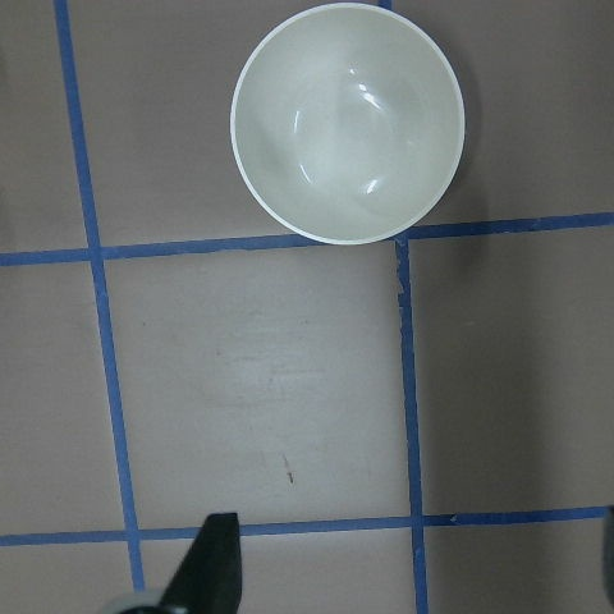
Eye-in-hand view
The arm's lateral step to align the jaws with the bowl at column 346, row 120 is 3.4 centimetres to the left.
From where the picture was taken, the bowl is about 44.5 centimetres away.
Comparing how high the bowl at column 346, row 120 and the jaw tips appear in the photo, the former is higher.
